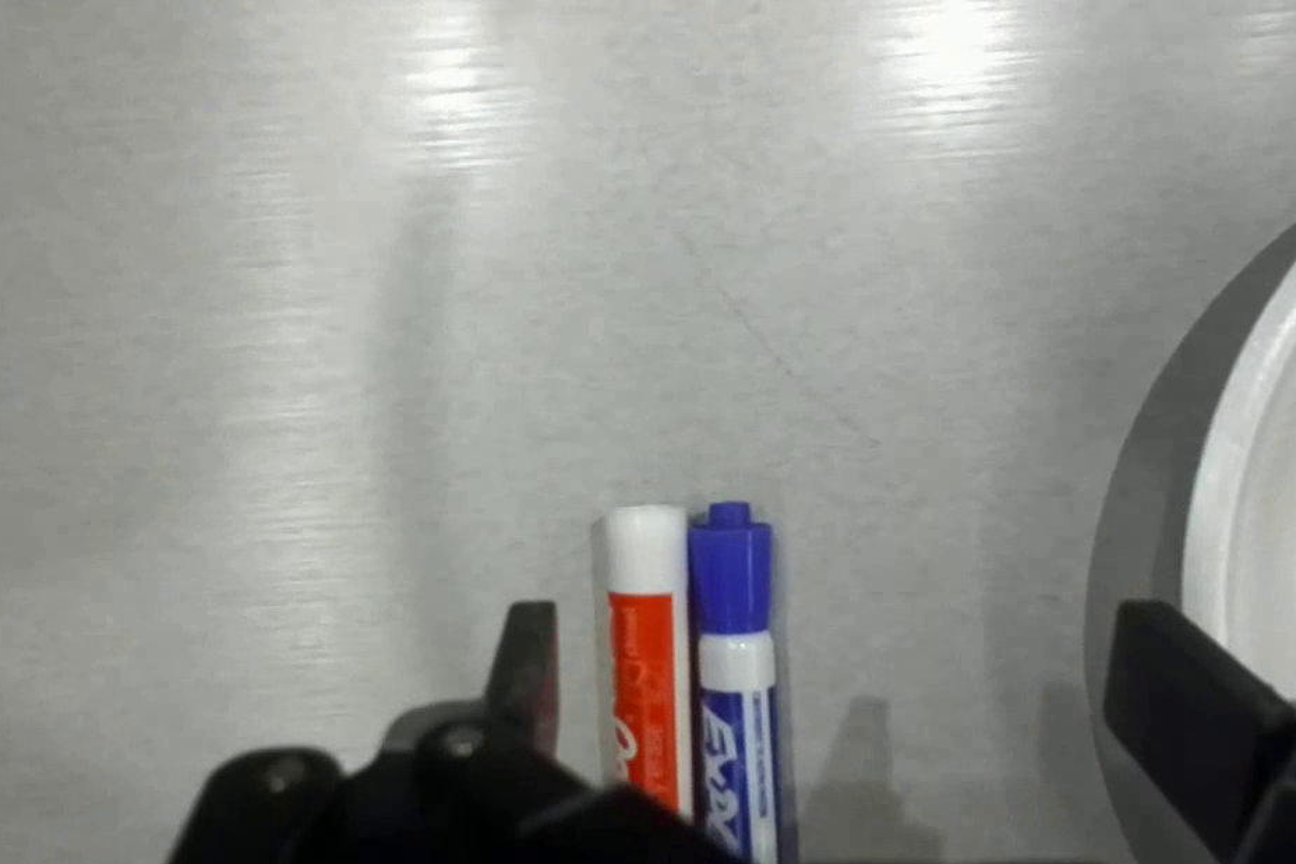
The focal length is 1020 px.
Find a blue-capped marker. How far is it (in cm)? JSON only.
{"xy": [728, 542], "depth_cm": 21.7}
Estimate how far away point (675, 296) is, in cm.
23.1
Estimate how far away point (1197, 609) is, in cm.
20.6
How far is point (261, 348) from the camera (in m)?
0.23
